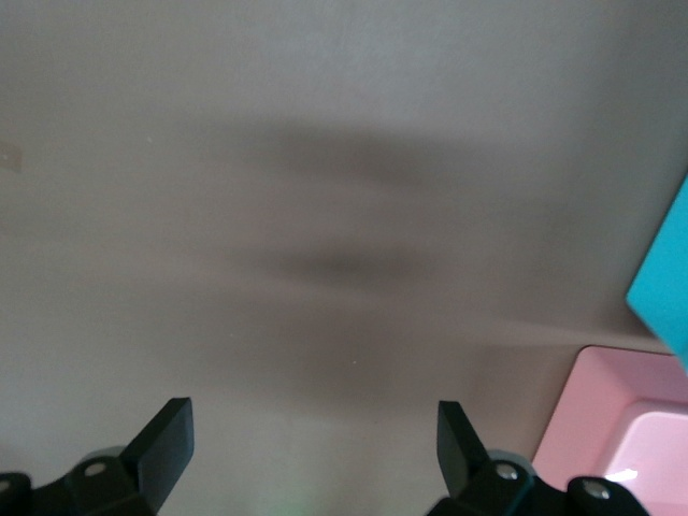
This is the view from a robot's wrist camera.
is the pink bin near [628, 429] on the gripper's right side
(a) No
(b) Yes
(b) Yes
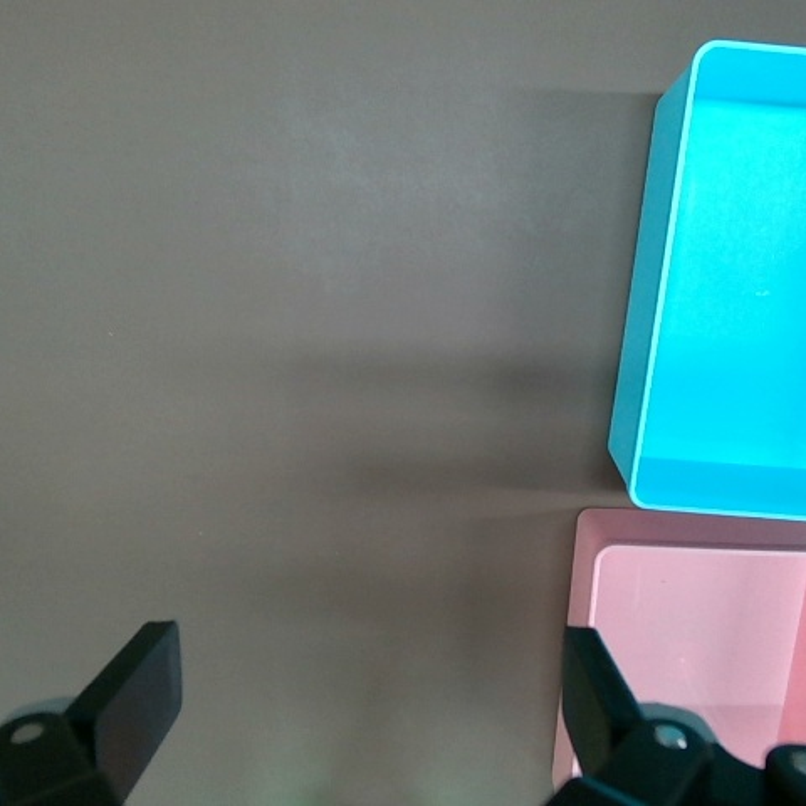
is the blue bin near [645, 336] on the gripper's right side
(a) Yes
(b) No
(a) Yes
